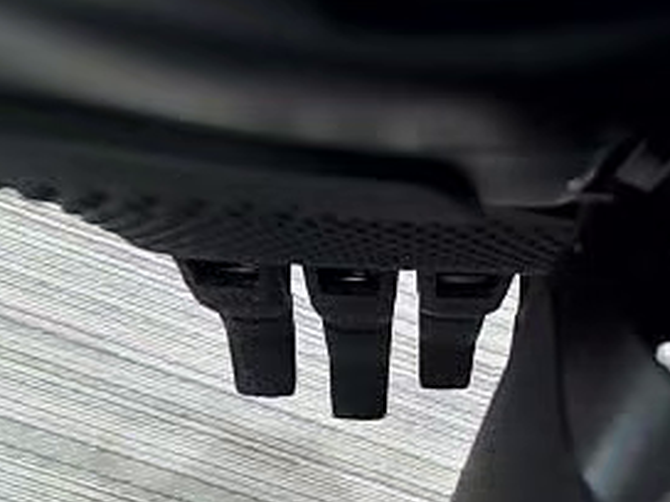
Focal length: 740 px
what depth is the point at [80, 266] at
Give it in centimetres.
The estimated depth of the point at [80, 266] from the camera is 63 cm.
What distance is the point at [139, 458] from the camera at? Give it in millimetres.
Looking through the camera, the point at [139, 458] is about 560 mm away.
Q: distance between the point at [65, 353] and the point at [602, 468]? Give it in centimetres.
Straight-line distance, the point at [65, 353] to the point at [602, 468]: 58 cm.
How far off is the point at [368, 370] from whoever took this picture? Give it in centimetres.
From the viewpoint of this photo, the point at [368, 370] is 22 cm away.
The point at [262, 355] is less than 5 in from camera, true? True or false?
False
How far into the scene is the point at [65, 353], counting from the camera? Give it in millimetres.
The distance between the lens and the point at [65, 353] is 595 mm.
